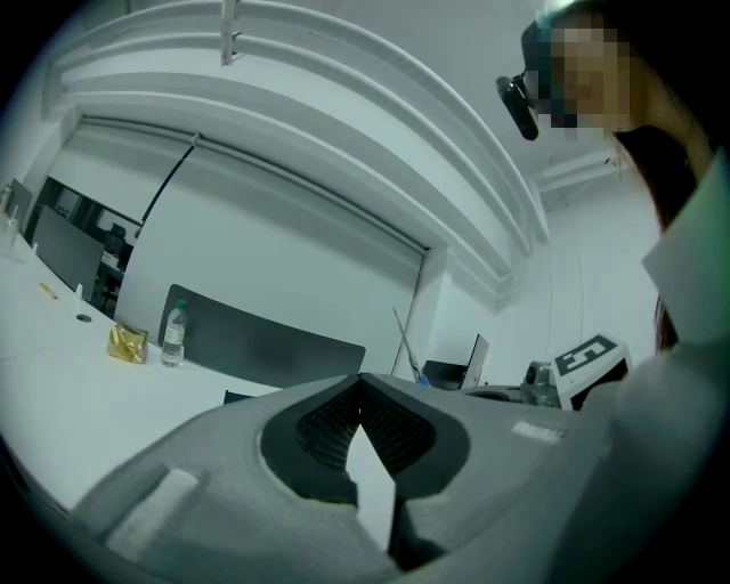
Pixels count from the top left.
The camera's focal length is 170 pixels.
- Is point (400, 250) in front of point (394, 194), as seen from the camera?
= No.
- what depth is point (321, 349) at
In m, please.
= 0.663
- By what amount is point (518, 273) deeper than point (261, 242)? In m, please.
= 0.702
